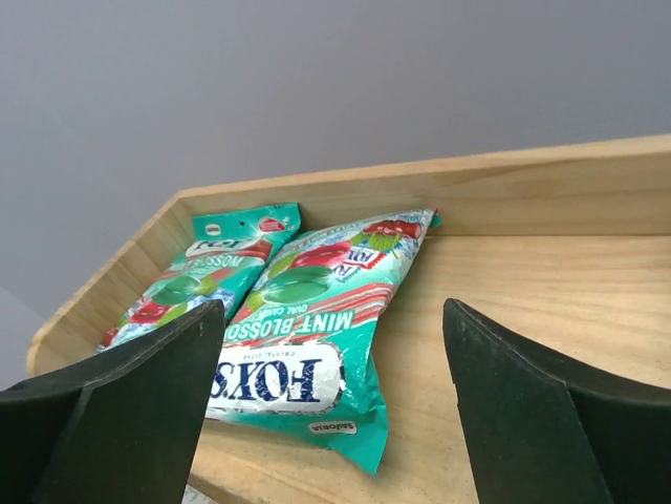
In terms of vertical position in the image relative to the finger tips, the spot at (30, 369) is further down.
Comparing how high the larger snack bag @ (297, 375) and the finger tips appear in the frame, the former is lower.
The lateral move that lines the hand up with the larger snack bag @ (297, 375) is 1.7 cm to the left.
